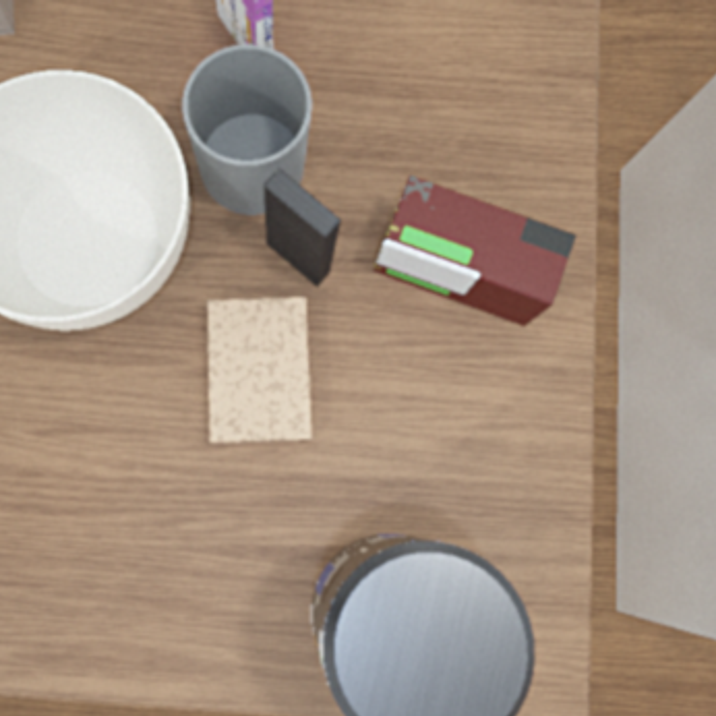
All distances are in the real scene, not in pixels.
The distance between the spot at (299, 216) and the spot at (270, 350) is 7.6 cm.
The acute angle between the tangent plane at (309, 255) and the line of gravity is 0°.
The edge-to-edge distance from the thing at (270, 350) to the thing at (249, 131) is 4.7 cm.
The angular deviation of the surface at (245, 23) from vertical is 0°.
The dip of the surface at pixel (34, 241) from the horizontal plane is 0°.
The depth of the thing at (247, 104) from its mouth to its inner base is 5.8 cm.
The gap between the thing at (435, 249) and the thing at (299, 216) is 2.2 cm.
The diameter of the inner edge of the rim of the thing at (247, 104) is 5.3 cm.
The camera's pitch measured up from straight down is 12°.
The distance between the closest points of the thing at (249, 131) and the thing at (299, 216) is 1.0 cm.
